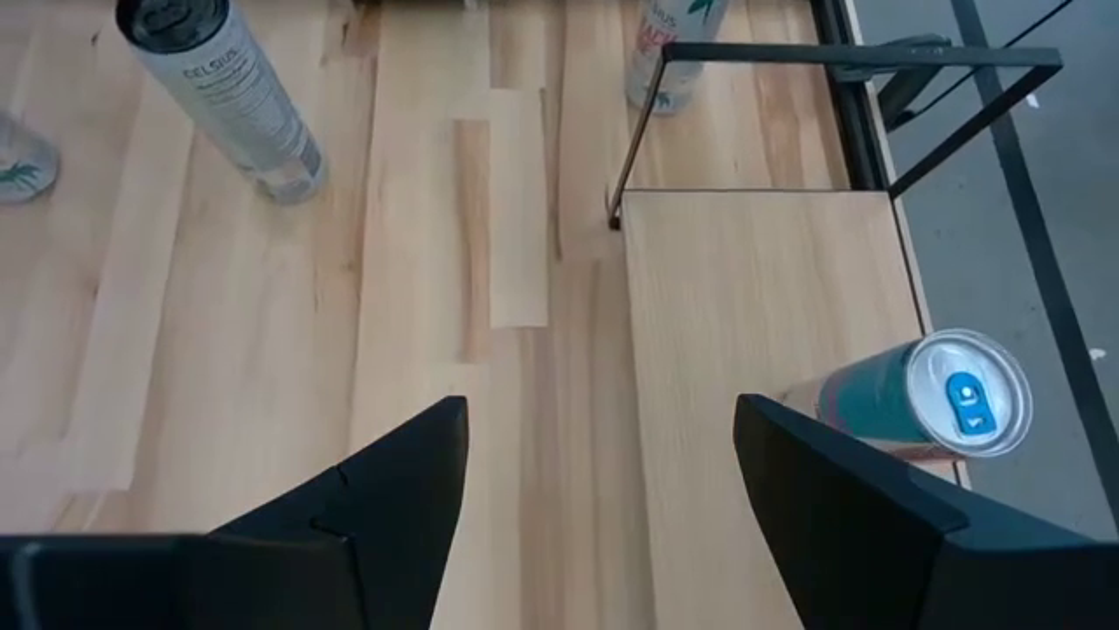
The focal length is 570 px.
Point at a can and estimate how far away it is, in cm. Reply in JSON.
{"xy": [187, 35], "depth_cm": 28.7}
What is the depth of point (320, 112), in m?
0.454
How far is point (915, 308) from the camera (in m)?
0.389
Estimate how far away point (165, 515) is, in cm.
36.0
